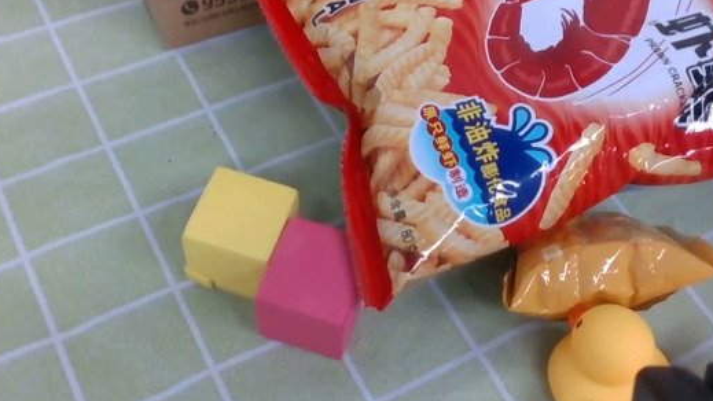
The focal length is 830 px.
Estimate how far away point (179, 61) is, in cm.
41.5
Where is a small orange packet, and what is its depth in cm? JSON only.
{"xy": [610, 265], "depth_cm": 32.4}
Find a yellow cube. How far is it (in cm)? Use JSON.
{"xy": [236, 228], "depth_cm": 32.3}
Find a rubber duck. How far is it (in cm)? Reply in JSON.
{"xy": [599, 372], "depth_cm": 31.3}
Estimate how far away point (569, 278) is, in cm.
32.3
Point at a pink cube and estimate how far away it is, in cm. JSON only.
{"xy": [305, 286], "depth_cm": 31.2}
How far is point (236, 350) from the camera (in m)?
0.336
